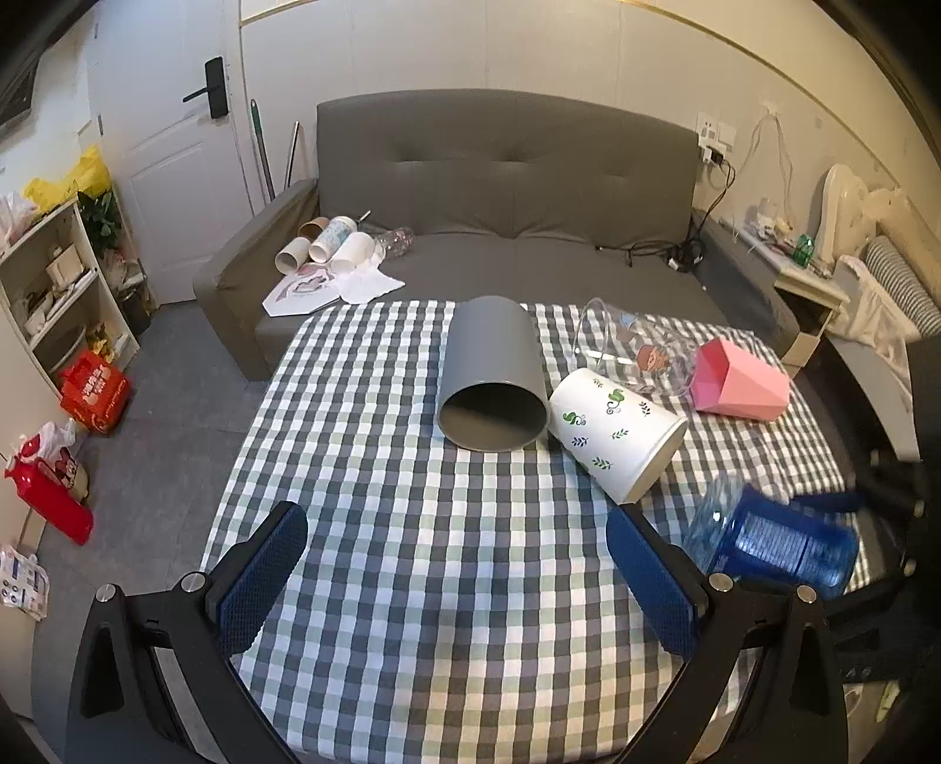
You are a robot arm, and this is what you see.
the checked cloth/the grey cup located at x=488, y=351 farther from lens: The grey cup.
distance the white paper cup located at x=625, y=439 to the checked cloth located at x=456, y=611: 13.7 cm.
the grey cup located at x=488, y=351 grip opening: 6.4 cm.
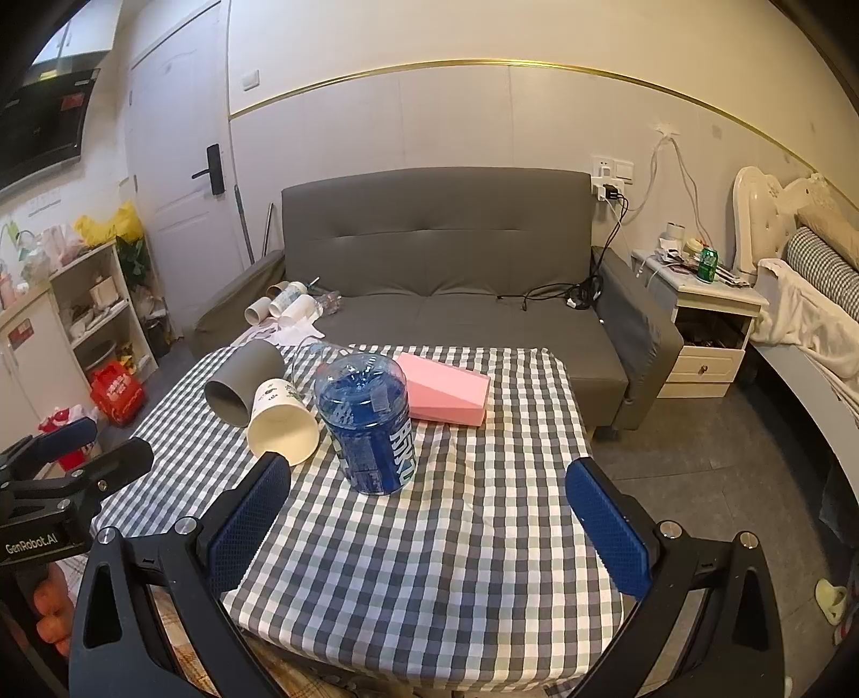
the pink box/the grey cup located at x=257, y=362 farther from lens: The grey cup.
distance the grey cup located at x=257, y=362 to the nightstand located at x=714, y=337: 155.5 cm.
